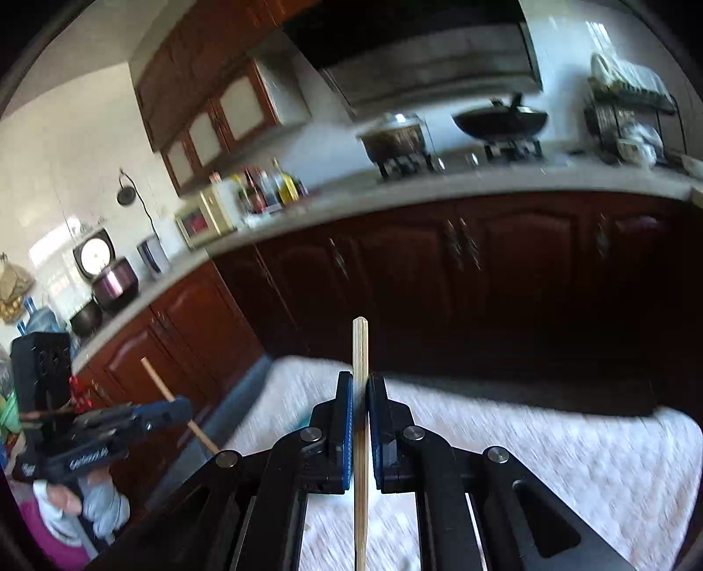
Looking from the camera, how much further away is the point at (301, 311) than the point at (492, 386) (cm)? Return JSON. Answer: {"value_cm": 24.7}
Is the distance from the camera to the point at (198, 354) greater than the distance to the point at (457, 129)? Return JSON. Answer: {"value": true}
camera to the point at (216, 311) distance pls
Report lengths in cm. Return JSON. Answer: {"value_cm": 127.5}
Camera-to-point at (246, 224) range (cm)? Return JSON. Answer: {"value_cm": 113.6}
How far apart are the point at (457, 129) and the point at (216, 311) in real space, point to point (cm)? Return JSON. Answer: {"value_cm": 143.2}
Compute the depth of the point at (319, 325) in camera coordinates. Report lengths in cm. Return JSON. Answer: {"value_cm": 118.3}
